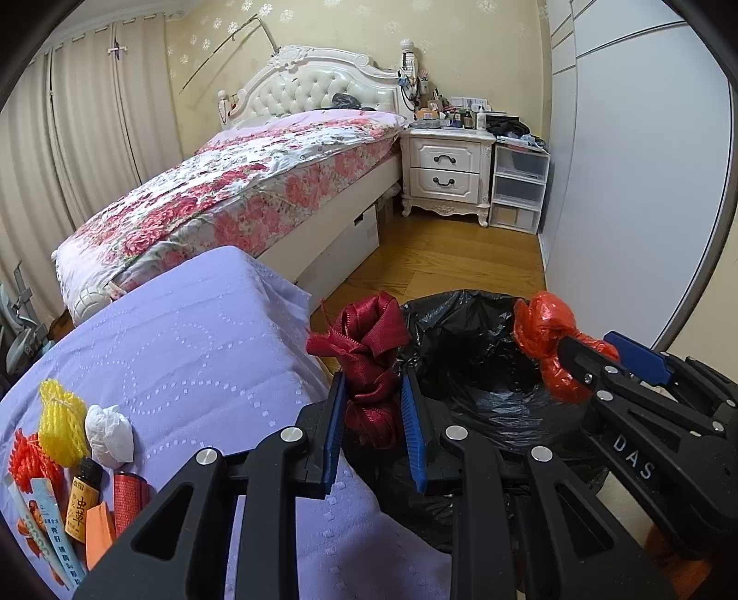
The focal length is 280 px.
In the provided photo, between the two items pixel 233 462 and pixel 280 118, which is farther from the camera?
pixel 280 118

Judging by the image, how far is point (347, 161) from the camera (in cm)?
100.8

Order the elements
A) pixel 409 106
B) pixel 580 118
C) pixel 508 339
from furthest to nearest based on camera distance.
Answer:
pixel 409 106 → pixel 580 118 → pixel 508 339

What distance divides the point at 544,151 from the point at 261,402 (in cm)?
166.4

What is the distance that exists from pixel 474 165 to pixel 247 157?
1.152m

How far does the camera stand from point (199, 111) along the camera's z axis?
205.6cm

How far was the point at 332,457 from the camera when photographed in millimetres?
75

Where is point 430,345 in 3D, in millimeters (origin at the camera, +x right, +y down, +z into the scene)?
(61, 37, 297)

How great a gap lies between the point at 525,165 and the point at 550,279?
703 millimetres

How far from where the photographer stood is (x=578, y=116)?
0.647m

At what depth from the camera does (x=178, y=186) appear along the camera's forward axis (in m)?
0.729

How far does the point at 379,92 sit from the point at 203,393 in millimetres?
2051

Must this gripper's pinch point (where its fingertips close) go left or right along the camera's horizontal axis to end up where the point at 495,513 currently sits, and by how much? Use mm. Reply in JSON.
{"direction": "right", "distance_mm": 27}

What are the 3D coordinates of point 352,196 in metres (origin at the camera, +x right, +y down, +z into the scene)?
(-0.086, -0.483, 1.135)

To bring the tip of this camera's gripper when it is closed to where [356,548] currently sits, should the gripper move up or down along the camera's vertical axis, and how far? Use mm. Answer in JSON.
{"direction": "down", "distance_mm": 70}

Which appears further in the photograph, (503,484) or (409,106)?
(409,106)

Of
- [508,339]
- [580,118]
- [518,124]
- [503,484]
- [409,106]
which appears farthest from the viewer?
[409,106]

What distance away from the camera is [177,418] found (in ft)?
0.471

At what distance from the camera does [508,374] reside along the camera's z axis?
1.020ft

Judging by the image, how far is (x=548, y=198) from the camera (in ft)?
4.318

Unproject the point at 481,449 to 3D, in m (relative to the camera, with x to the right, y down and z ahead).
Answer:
(0.030, 0.039, 0.068)

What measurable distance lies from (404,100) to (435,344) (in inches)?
73.03

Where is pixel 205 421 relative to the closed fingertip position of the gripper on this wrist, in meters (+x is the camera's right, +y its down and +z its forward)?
(-0.103, 0.034, 0.012)

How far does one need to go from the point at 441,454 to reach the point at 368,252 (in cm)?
136.4

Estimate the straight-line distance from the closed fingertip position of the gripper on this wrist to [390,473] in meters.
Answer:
0.171

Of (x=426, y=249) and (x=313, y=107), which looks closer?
(x=426, y=249)

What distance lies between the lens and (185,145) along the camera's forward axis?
2176 millimetres
